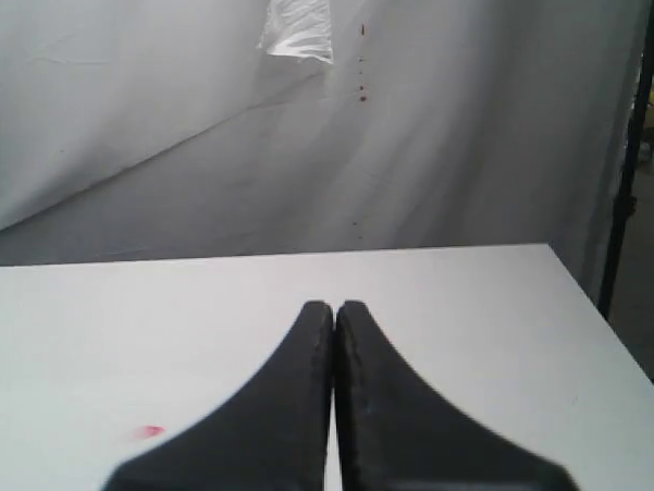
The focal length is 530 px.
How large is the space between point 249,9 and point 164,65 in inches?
6.43

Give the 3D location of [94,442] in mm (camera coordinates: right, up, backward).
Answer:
(-205, -172, -486)

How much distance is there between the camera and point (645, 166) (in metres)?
2.639

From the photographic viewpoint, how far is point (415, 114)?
0.929 meters

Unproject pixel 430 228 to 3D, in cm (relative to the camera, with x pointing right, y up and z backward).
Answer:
(20.1, 3.4, -104.0)

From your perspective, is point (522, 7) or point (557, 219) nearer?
point (522, 7)

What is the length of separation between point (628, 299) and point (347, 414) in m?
2.055

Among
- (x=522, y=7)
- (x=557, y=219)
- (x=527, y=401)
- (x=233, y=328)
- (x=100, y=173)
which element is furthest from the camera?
(x=557, y=219)

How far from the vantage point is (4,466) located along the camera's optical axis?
1.535ft

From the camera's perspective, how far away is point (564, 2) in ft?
2.796

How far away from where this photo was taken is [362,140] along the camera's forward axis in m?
0.947

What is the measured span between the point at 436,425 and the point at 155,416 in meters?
0.491

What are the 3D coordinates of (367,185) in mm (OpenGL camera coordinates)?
(75, 111, -991)

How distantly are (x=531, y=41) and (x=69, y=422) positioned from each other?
848mm

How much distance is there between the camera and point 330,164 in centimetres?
96.6

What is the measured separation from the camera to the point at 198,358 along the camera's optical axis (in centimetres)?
57.2

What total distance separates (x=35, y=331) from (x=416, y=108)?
664 mm

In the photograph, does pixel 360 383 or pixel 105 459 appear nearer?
pixel 360 383

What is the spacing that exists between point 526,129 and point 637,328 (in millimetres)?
1108

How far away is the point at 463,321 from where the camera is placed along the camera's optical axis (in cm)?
60.7

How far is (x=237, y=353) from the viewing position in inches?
22.69

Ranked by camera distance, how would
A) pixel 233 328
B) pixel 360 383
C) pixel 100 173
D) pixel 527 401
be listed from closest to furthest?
pixel 360 383 → pixel 527 401 → pixel 233 328 → pixel 100 173

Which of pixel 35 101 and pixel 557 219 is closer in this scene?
pixel 35 101
